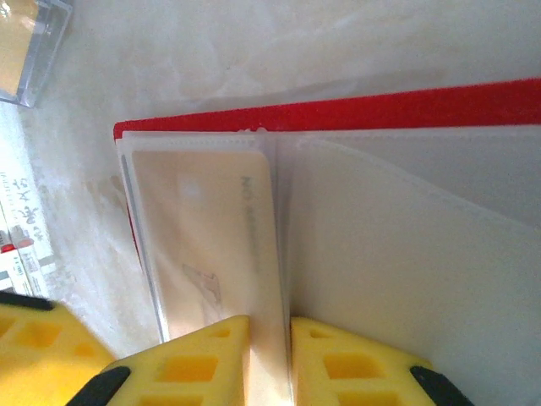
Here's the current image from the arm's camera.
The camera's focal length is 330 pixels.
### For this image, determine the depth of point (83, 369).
~9.1 cm

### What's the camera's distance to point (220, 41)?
~8.7 cm

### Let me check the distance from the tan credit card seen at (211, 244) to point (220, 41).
~5.6 cm

